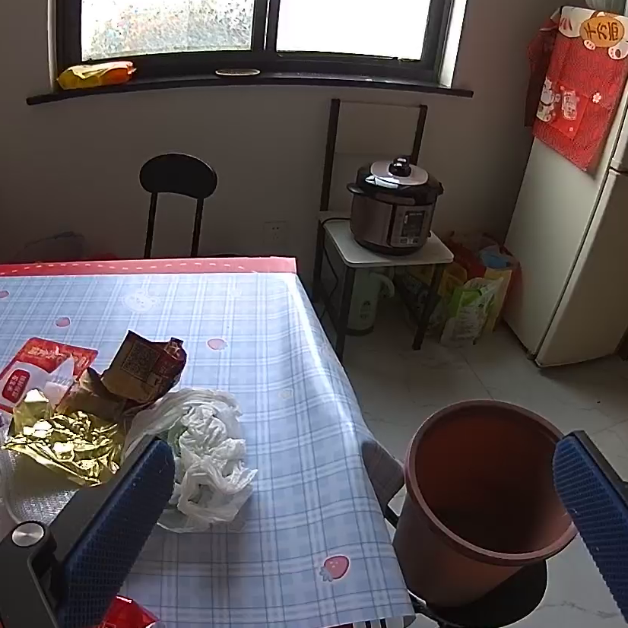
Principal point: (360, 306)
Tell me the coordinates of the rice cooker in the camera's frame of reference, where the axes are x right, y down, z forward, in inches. (4.6, -12.9, 54.3)
